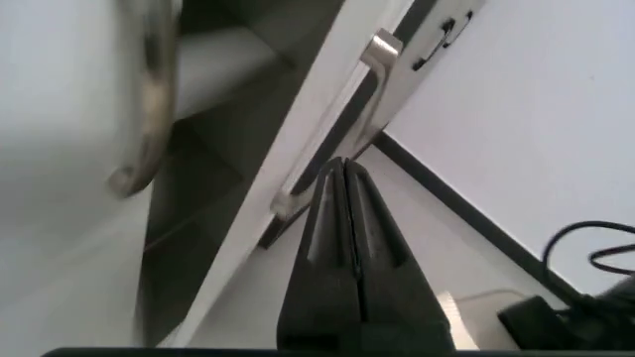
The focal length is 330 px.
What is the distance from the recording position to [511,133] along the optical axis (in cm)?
96.2

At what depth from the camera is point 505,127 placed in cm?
96.6

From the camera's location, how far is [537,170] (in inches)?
37.92

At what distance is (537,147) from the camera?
0.94 meters

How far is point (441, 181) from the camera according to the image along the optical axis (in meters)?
1.09

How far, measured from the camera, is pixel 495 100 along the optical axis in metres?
0.94

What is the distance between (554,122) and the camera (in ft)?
2.93

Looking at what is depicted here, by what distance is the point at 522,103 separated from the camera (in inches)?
35.84
